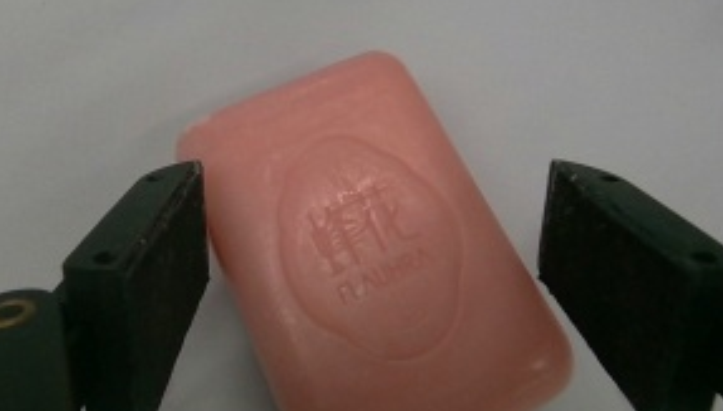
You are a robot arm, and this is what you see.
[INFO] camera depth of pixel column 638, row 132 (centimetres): 14.6
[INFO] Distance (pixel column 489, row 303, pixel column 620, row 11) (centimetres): 10.5
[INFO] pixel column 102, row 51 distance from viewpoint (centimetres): 13.6
